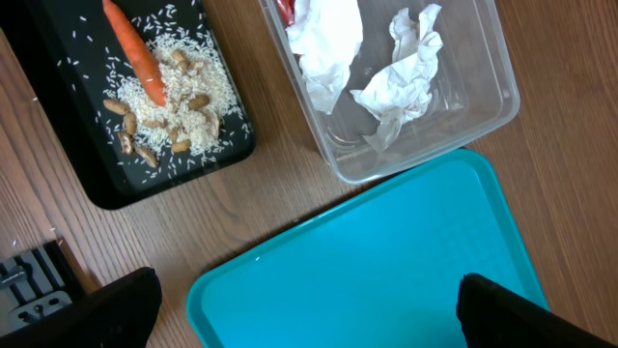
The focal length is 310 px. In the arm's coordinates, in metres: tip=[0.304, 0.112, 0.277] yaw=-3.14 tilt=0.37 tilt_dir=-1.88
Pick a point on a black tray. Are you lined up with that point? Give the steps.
Black tray: at (40, 22)
Where the gripper would land: (281, 177)
Gap right in the image ≈ -0.255 m
Gap up in the image ≈ 0.165 m
Image right, in the arm's axes = (cos(yaw), sin(yaw)) = (cos(-3.14), sin(-3.14)) = (-1.000, -0.002)
Image up, in the arm's axes = (-sin(yaw), cos(yaw)) = (0.002, -1.000)
Move = gap right × image right + gap up × image up = -0.255 × (-1.000, -0.002) + 0.165 × (0.002, -1.000) = (0.255, -0.164) m
Goal = tip + move = (0.304, 0.112) + (0.255, -0.164) = (0.559, -0.052) m
Distance to move = √(0.255² + (-0.164)²) = 0.303 m
Lined up (within 0.02 m)? 0.303 ≥ 0.02, so no
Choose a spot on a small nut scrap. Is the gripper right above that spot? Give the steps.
Small nut scrap: at (142, 151)
Where the gripper would land: (281, 177)
Gap right in the image ≈ -0.156 m
Gap up in the image ≈ 0.031 m
Image right, in the arm's axes = (cos(yaw), sin(yaw)) = (cos(-3.14), sin(-3.14)) = (-1.000, -0.002)
Image up, in the arm's axes = (-sin(yaw), cos(yaw)) = (0.002, -1.000)
Move = gap right × image right + gap up × image up = -0.156 × (-1.000, -0.002) + 0.031 × (0.002, -1.000) = (0.156, -0.031) m
Goal = tip + move = (0.304, 0.112) + (0.156, -0.031) = (0.460, 0.081) m
Distance to move = √(0.156² + (-0.031)²) = 0.159 m
Lined up (within 0.02 m)? 0.159 ≥ 0.02, so no
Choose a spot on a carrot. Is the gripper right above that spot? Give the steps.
Carrot: at (142, 61)
Where the gripper would land: (281, 177)
Gap right in the image ≈ -0.144 m
Gap up in the image ≈ 0.124 m
Image right, in the arm's axes = (cos(yaw), sin(yaw)) = (cos(-3.14), sin(-3.14)) = (-1.000, -0.002)
Image up, in the arm's axes = (-sin(yaw), cos(yaw)) = (0.002, -1.000)
Move = gap right × image right + gap up × image up = -0.144 × (-1.000, -0.002) + 0.124 × (0.002, -1.000) = (0.144, -0.124) m
Goal = tip + move = (0.304, 0.112) + (0.144, -0.124) = (0.448, -0.012) m
Distance to move = √(0.144² + (-0.124)²) = 0.190 m
Lined up (within 0.02 m)? 0.190 ≥ 0.02, so no
